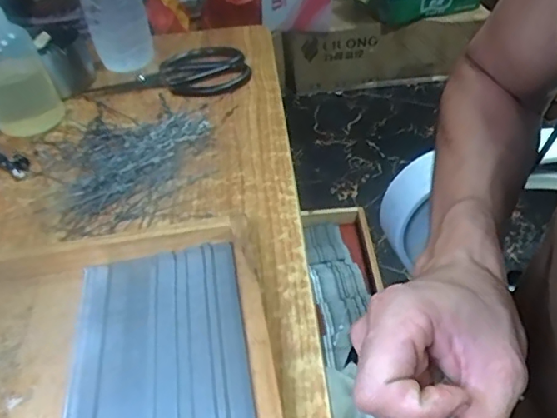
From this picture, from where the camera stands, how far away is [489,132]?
14.65 inches

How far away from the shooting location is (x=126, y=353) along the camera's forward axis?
311 mm

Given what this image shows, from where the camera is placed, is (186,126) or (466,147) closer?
(466,147)

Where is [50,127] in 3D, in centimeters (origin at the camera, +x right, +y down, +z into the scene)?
(-22.6, -8.0, 51.6)

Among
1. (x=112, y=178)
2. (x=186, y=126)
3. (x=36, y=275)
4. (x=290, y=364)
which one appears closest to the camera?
(x=290, y=364)

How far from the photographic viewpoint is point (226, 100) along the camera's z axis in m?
0.54

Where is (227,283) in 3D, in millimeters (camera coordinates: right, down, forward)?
(-33, 49, 343)

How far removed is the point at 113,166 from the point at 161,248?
122 mm

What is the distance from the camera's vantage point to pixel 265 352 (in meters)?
0.28

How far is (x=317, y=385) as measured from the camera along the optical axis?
29.0cm

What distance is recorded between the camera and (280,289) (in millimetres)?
345

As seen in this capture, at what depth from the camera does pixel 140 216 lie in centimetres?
40.8

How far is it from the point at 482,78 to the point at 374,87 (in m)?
1.73

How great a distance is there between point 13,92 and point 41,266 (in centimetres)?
22.3

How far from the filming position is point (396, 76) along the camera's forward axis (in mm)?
2094

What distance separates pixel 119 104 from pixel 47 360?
32.1 cm

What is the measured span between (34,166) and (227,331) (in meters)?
0.27

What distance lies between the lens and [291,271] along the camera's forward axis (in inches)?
14.01

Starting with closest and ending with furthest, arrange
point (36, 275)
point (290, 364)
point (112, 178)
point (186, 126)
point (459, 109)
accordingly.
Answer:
1. point (290, 364)
2. point (36, 275)
3. point (459, 109)
4. point (112, 178)
5. point (186, 126)

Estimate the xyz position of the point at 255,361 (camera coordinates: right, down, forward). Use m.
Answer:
(-0.012, 0.082, 0.278)

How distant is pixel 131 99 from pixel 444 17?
5.570ft

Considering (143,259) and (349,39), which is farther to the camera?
(349,39)

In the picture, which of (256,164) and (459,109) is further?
(256,164)
